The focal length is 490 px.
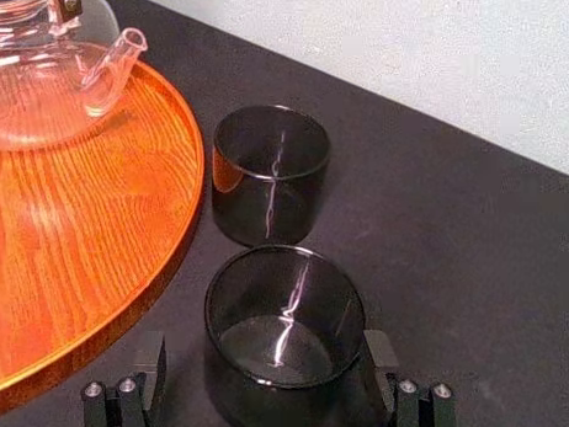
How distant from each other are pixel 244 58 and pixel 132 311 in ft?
0.926

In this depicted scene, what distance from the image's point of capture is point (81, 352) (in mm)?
214

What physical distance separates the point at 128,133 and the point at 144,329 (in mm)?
156

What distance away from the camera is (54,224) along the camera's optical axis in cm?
27.4

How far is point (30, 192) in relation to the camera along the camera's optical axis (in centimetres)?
28.9

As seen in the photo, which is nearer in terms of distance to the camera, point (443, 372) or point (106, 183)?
point (443, 372)

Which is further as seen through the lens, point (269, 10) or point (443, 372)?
point (269, 10)

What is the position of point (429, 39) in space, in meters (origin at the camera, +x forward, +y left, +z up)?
(0.374, -0.110, 0.133)

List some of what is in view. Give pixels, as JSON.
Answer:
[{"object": "dark smoked glass", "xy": [283, 323]}]

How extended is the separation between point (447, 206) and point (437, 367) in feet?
0.394

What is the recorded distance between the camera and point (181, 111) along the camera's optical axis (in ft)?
1.142

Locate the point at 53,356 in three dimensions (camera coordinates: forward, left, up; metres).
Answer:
(0.203, 0.100, -0.062)

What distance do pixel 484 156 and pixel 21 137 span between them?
0.325m

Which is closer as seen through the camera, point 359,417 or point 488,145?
point 359,417

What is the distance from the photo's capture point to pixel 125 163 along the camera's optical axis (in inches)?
12.46

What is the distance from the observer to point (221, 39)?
1.508 feet

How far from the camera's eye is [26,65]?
0.273 meters

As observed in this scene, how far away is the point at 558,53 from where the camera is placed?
33.3 centimetres
